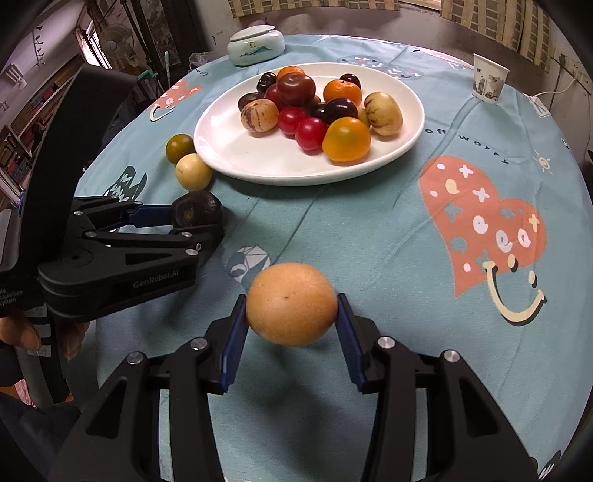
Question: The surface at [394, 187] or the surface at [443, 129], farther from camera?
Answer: the surface at [443, 129]

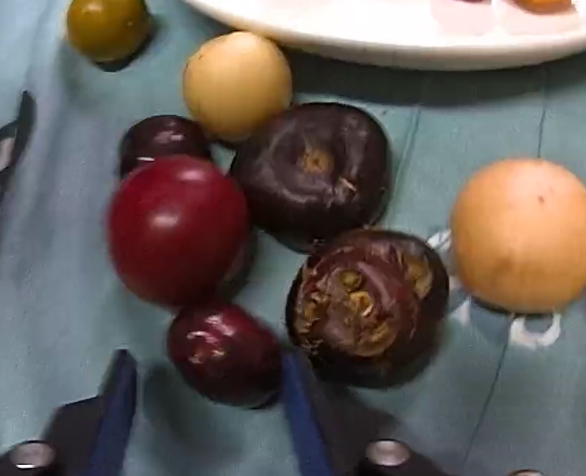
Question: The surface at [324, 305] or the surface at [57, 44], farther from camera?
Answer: the surface at [57, 44]

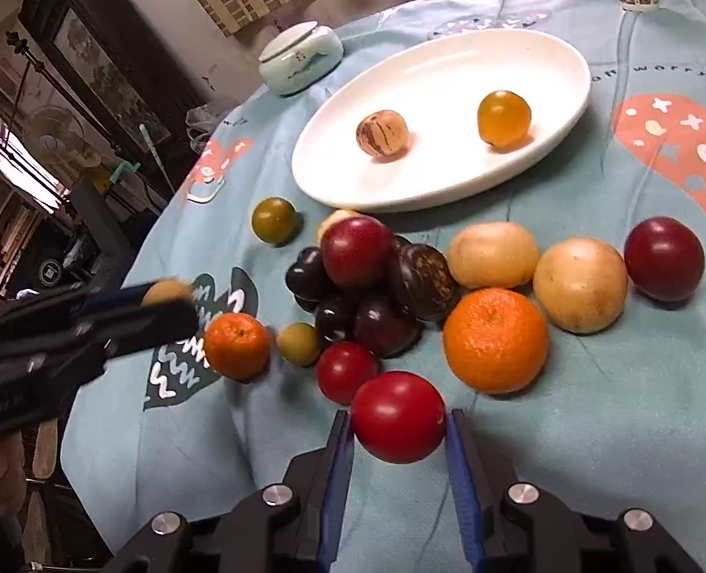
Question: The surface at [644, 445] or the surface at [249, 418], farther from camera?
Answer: the surface at [249, 418]

